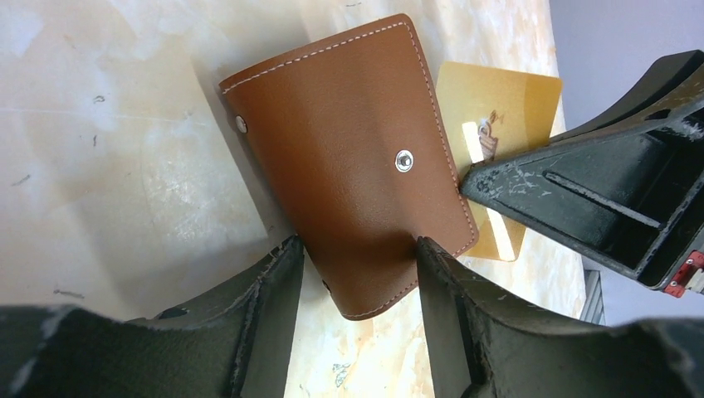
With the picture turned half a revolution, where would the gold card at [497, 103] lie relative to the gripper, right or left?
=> Left.
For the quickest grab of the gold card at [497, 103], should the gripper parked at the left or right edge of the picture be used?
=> Right.
